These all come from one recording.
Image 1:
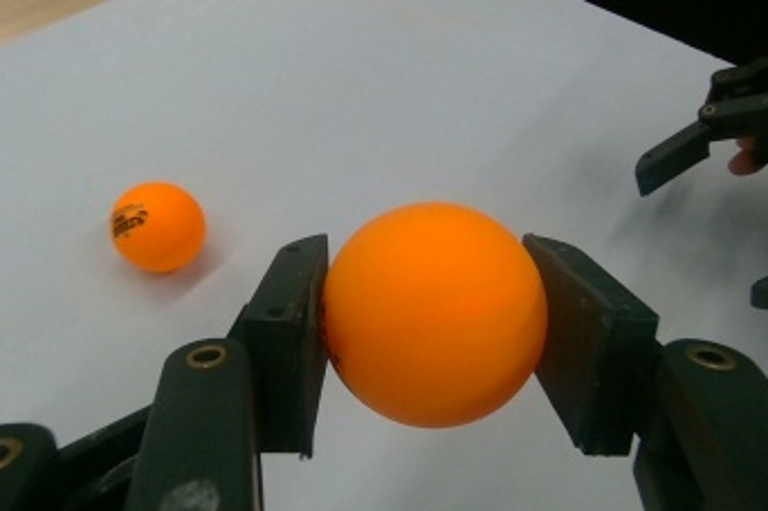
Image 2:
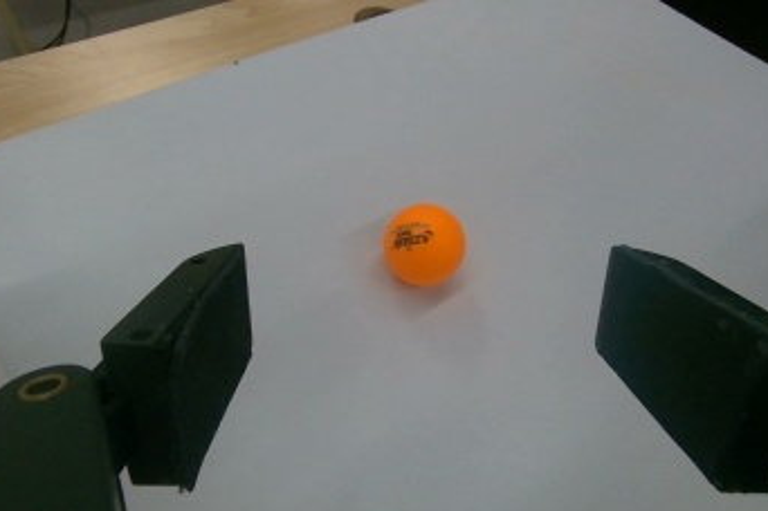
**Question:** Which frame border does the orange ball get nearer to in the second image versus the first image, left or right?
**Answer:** Right

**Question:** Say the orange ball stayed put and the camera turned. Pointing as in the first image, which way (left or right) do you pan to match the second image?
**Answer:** Left

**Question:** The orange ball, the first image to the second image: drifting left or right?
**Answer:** Right

